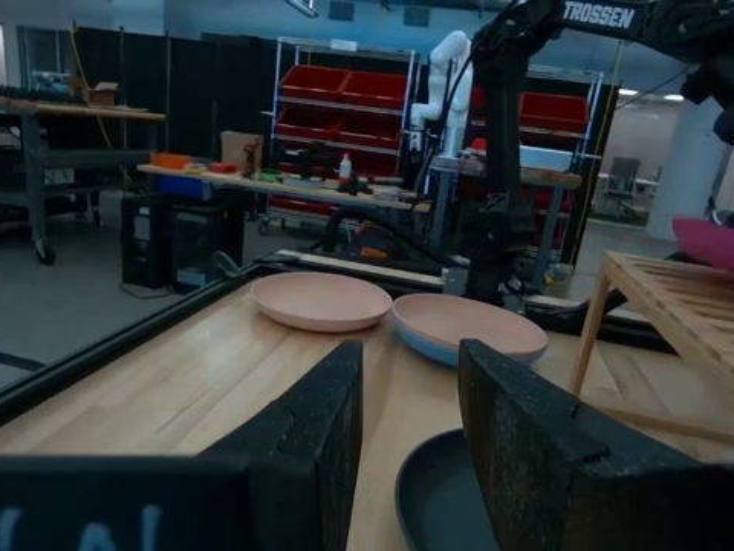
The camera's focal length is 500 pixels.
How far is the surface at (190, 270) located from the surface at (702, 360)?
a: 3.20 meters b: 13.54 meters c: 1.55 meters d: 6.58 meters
a
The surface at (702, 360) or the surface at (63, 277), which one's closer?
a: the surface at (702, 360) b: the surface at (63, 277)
a
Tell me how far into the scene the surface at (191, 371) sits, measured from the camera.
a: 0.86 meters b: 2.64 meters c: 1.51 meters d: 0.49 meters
d
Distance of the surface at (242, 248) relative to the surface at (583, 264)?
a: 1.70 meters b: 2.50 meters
b
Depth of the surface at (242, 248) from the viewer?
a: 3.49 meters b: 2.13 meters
a
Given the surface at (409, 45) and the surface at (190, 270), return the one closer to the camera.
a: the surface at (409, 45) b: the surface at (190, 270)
b
